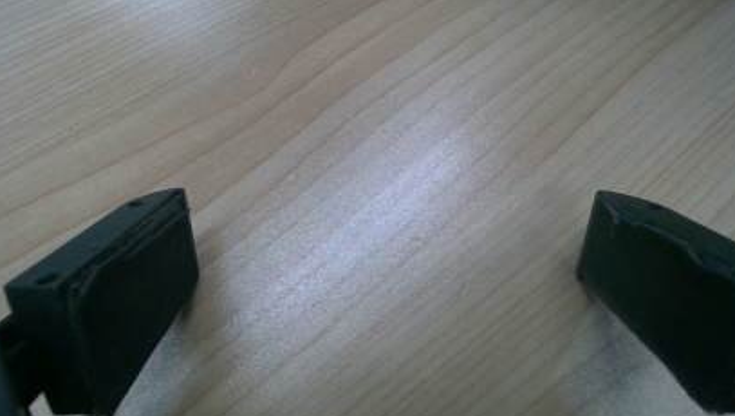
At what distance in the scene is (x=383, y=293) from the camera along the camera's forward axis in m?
0.096

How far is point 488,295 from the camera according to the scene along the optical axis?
0.097 metres

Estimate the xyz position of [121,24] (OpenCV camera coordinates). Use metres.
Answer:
(-0.080, -0.060, 0.127)

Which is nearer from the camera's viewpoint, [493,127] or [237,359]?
[237,359]

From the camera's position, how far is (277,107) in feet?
0.381

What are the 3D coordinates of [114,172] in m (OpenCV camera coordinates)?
(-0.069, -0.010, 0.106)

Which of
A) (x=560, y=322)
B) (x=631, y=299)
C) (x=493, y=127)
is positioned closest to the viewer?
(x=631, y=299)

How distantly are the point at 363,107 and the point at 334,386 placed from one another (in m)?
0.076

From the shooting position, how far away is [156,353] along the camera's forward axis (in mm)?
89

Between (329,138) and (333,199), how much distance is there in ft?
0.063

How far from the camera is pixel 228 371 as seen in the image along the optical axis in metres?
0.088

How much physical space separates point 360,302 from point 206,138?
0.209ft

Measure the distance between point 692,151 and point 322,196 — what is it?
0.109 meters

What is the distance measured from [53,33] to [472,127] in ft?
0.446

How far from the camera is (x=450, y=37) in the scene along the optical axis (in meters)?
0.129

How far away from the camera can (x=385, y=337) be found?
9.2 centimetres

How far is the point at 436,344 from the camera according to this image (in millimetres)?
92

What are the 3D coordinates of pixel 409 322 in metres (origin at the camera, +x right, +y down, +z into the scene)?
(0.010, 0.027, 0.094)

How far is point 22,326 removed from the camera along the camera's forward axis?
2.00 inches

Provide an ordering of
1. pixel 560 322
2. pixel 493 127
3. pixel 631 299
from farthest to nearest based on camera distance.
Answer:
pixel 493 127 > pixel 560 322 > pixel 631 299

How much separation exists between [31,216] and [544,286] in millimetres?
133

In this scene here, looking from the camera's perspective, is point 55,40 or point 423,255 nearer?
point 423,255
